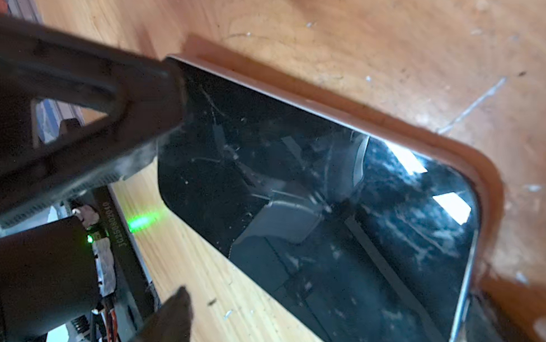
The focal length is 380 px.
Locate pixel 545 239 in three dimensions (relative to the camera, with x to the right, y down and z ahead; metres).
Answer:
(0.061, 0.014, 0.080)

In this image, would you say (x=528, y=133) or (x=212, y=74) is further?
(x=212, y=74)

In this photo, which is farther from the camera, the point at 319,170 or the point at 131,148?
the point at 319,170

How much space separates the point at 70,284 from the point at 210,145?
0.553 ft

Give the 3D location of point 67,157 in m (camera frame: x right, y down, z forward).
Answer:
(-0.044, -0.004, 0.092)

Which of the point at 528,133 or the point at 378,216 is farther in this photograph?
the point at 378,216

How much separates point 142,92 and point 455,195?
3.16 inches

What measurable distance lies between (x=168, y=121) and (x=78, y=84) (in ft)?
0.068

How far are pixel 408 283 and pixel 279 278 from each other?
0.180ft

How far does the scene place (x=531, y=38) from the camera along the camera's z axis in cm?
7.0

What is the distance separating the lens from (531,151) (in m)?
0.077

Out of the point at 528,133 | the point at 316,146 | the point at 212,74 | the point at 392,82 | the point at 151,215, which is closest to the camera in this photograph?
the point at 528,133

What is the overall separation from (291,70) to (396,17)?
0.044 m

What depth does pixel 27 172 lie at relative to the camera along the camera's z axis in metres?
0.089

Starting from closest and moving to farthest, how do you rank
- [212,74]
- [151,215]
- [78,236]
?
[212,74] < [151,215] < [78,236]

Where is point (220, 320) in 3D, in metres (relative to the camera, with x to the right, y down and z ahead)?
(-0.023, 0.064, 0.203)

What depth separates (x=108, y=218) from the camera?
0.287 meters

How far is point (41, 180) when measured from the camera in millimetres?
90

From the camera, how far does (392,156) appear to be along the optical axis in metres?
0.100

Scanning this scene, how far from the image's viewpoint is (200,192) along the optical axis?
6.89 inches

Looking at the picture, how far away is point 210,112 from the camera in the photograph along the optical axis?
15.6 centimetres

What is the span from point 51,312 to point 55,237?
41mm

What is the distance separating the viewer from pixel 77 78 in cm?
9.1
